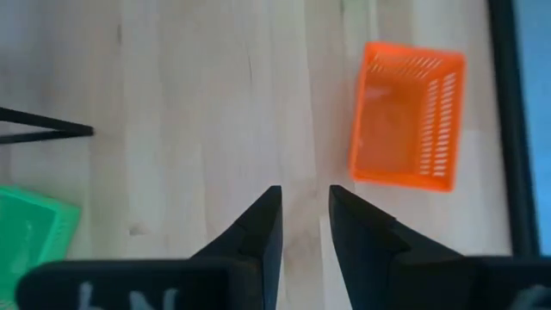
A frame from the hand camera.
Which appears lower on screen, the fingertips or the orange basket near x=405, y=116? The fingertips.
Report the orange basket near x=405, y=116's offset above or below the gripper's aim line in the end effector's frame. 24 millimetres down.
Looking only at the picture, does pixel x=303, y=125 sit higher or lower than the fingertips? Higher.
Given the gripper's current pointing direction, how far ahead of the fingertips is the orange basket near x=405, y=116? Approx. 256 millimetres.
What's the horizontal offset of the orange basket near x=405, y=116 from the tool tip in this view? 157 millimetres to the right.
